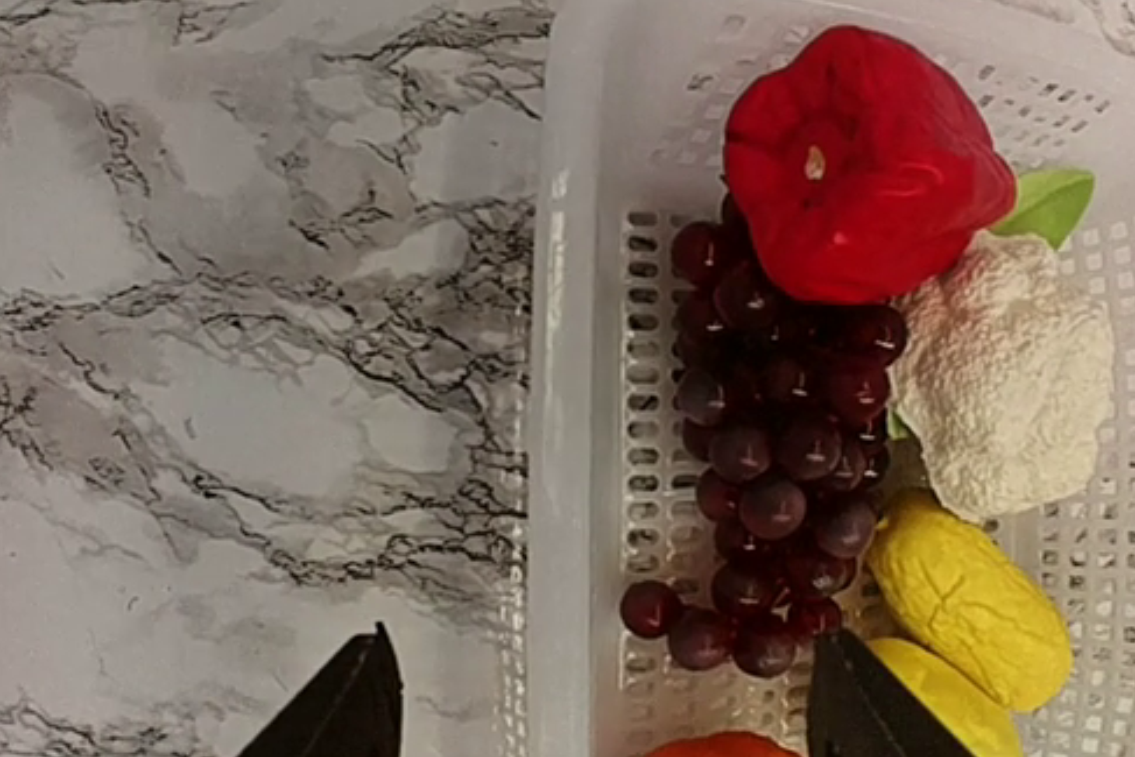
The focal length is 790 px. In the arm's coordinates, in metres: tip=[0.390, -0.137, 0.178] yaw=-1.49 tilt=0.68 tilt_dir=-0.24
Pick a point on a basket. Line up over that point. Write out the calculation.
Basket: pixel (562, 390)
Where the gripper would land: (523, 579)
Offset right in the image: about 0.008 m
Offset up in the image: about 0.041 m
Image right, in the arm's axes = (cos(yaw), sin(yaw)) = (cos(-1.49), sin(-1.49)) = (0.081, -0.997)
Image up, in the arm's axes = (-sin(yaw), cos(yaw)) = (0.997, 0.081)
Move = offset right * image right + offset up * image up = 0.008 * (0.081, -0.997) + 0.041 * (0.997, 0.081) = (0.042, -0.005) m
New position = tip + move = (0.390, -0.137) + (0.042, -0.005) = (0.432, -0.142) m
Length of the move = sqrt(0.042^2 + (-0.005)^2) = 0.042 m
Already lined up (within 0.02 m)? 0.042 >= 0.02, so no
